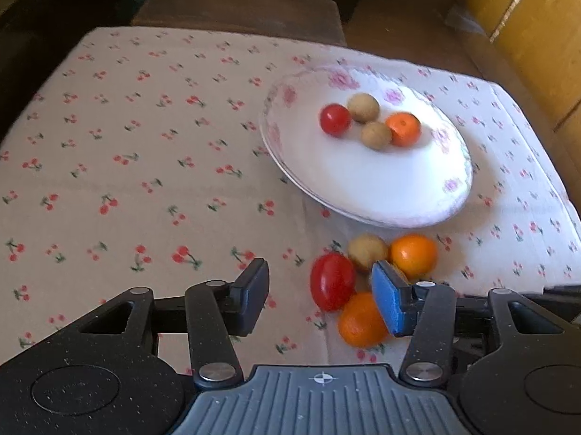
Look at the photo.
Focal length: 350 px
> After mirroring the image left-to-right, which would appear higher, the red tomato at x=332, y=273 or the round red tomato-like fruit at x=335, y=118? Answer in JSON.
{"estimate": "the round red tomato-like fruit"}
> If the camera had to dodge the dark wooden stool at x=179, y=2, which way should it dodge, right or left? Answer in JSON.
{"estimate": "right"}
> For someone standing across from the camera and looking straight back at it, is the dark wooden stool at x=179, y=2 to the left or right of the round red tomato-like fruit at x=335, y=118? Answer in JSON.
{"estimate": "right"}
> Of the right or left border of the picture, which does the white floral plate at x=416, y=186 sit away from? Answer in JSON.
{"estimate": "left"}
